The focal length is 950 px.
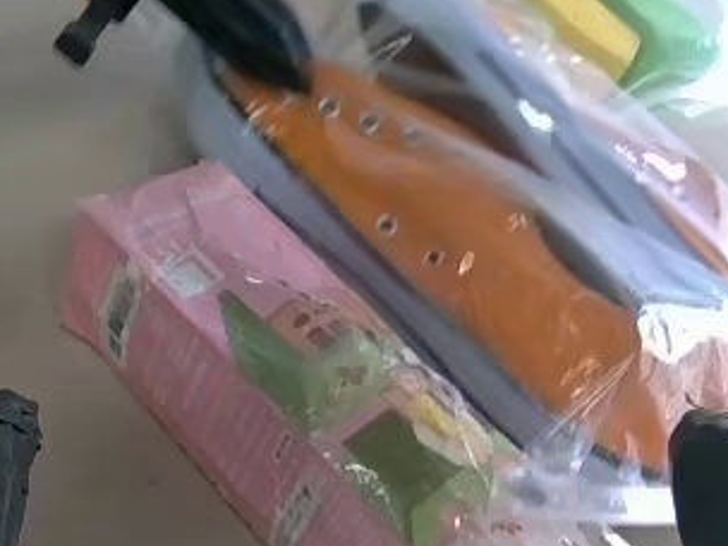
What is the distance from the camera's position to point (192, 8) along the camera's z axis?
32.1 centimetres

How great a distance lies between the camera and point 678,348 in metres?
0.268

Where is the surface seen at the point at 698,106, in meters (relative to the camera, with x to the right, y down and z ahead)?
(0.179, -0.088, 0.544)

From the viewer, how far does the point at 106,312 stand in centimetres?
28.5

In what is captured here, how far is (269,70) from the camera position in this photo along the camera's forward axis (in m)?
0.329

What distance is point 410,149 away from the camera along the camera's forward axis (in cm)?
31.2

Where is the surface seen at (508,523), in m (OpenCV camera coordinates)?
(0.036, 0.063, 0.235)

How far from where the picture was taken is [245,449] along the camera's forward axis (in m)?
0.259

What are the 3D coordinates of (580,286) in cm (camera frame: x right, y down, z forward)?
(6.0, 0.4, 27.3)

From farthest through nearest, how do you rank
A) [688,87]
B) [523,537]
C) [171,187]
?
[688,87], [171,187], [523,537]

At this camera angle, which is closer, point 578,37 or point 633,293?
point 633,293

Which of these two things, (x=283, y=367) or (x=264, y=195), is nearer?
(x=283, y=367)

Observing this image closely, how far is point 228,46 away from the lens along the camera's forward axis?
12.88 inches

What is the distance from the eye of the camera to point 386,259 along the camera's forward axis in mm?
297

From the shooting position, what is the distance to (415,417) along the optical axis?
250 millimetres

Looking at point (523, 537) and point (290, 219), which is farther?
point (290, 219)

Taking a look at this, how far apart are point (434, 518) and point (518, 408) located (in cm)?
4.8

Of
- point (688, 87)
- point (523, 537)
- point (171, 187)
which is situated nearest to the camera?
point (523, 537)

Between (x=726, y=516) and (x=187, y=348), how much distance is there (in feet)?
0.634

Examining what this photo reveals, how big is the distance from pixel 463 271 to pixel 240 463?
0.087m

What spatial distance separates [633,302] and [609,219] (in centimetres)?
4.2

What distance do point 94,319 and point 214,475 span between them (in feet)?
0.207

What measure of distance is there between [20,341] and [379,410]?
123mm
